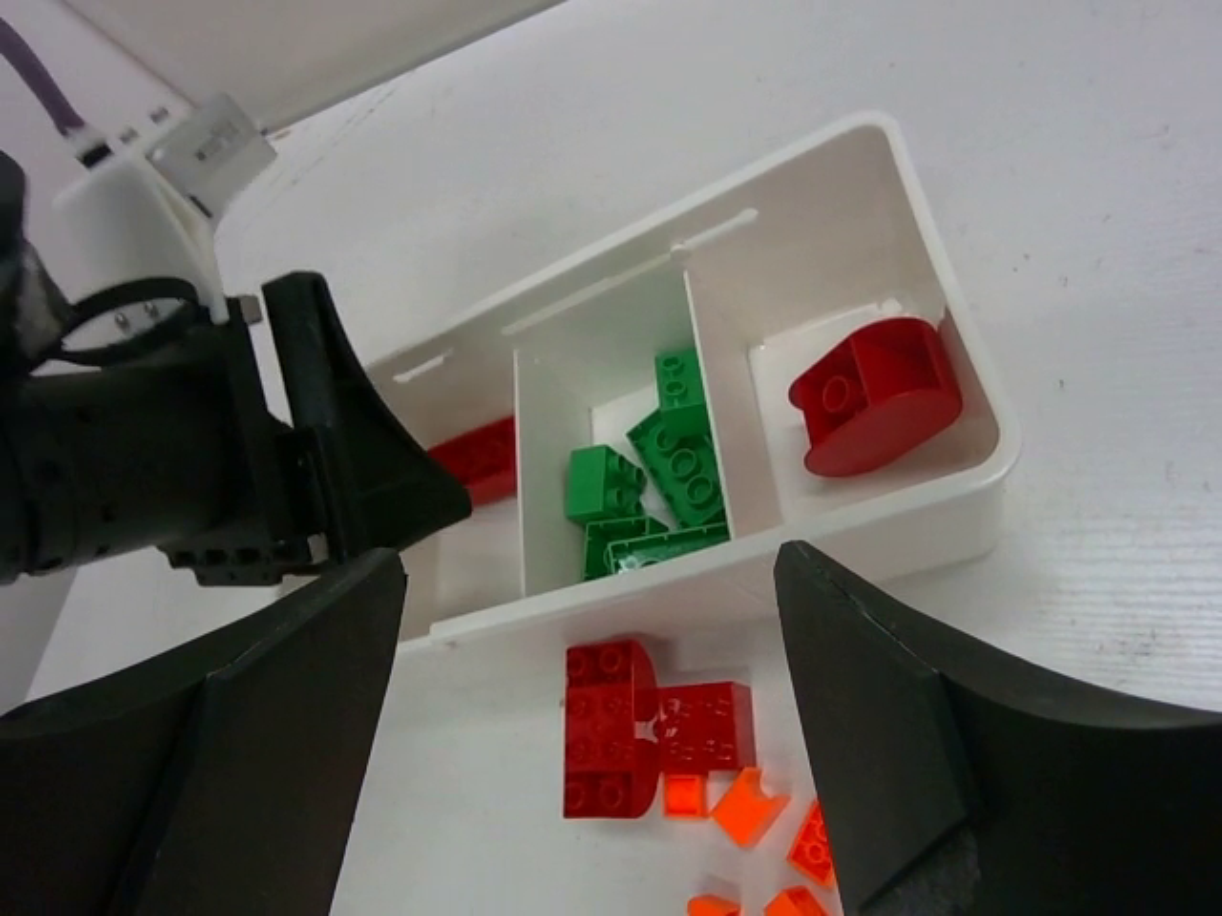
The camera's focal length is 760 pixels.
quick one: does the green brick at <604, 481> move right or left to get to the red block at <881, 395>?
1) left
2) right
2) right
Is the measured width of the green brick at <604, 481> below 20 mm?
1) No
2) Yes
1) No
